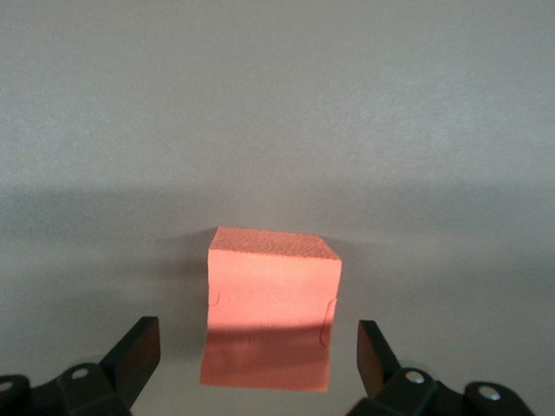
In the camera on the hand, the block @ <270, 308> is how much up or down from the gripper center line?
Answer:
1.0 inches up
